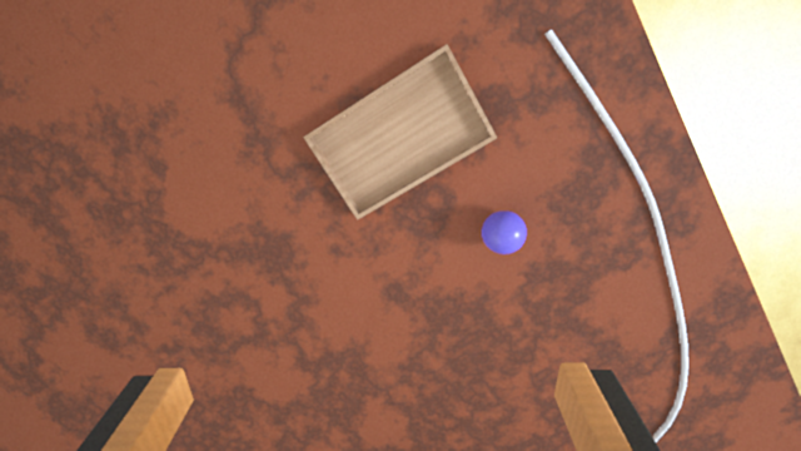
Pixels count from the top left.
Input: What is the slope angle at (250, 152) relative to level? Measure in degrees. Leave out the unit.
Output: 0
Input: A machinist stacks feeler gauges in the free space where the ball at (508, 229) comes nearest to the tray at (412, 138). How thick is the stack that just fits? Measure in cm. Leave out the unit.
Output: 5.9
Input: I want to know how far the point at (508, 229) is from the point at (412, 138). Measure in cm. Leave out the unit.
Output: 11.9
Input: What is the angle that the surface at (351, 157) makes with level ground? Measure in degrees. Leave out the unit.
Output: 0
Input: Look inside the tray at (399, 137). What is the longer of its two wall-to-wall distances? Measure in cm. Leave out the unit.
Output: 13.9
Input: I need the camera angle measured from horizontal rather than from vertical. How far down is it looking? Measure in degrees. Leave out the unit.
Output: 73
